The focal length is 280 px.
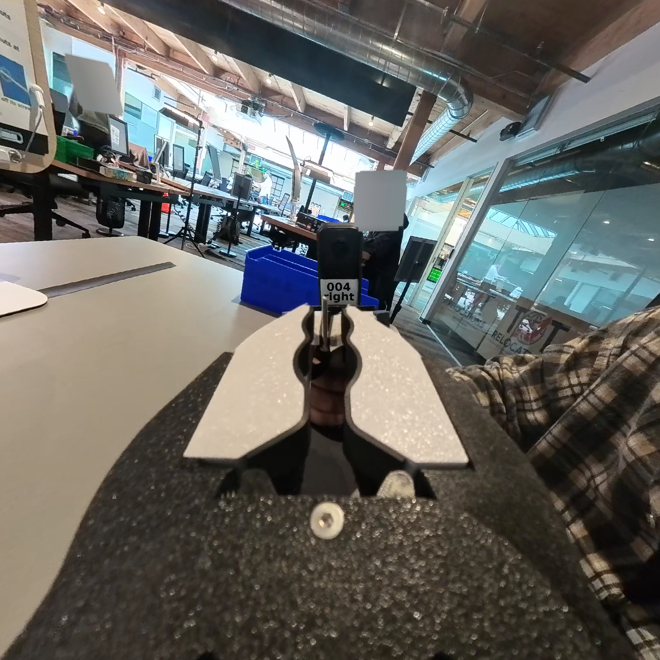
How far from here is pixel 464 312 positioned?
3.621 meters

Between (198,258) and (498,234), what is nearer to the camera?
(198,258)

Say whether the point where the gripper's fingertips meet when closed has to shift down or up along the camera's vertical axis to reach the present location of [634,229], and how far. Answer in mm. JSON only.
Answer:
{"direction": "up", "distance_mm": 658}

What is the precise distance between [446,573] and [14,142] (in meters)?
0.500

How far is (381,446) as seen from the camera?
6.6 centimetres

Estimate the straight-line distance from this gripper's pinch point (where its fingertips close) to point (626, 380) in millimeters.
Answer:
351

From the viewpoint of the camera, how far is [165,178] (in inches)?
112.37

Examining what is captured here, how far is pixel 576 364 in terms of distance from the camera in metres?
0.352

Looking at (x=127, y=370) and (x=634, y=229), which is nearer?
(x=127, y=370)

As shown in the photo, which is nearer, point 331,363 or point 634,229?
point 331,363

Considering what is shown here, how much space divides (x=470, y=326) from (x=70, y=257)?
3696 mm

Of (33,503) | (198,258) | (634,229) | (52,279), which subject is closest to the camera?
(33,503)

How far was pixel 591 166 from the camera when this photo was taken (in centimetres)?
233.6

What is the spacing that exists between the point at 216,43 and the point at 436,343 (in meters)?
4.788

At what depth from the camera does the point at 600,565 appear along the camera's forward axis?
0.263 m

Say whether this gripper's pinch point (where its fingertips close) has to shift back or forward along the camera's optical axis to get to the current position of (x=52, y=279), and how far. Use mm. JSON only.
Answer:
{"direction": "forward", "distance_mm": 254}

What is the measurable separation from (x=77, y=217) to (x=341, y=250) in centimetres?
433.7

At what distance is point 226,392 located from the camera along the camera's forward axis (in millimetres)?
79

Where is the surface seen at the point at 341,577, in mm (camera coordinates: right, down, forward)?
(2, 38, 43)

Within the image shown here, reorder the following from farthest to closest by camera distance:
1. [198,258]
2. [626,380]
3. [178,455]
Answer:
[198,258] → [626,380] → [178,455]

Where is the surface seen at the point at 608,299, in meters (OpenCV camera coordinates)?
(1.895, -0.205, 1.886)

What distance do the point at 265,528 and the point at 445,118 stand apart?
4886 millimetres

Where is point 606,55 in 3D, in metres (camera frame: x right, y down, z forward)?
(2.433, -2.418, 2.437)

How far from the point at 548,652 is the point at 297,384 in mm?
65

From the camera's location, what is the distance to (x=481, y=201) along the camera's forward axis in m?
3.821

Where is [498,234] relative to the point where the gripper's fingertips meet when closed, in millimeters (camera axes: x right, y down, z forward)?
(2054, -1154, 3235)

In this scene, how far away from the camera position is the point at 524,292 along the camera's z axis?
267.3 centimetres
